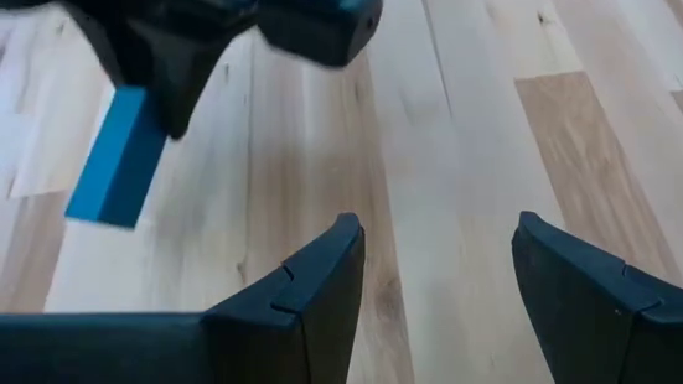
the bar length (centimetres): 6.0
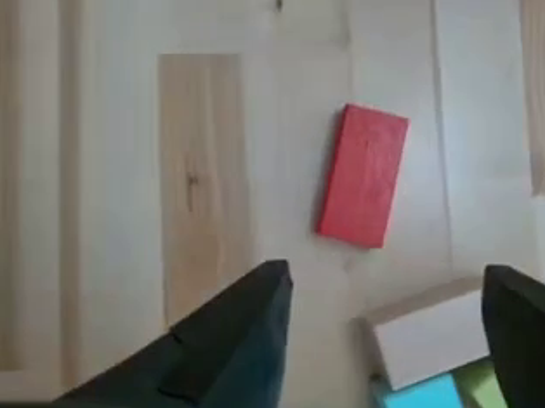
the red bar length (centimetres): 6.2
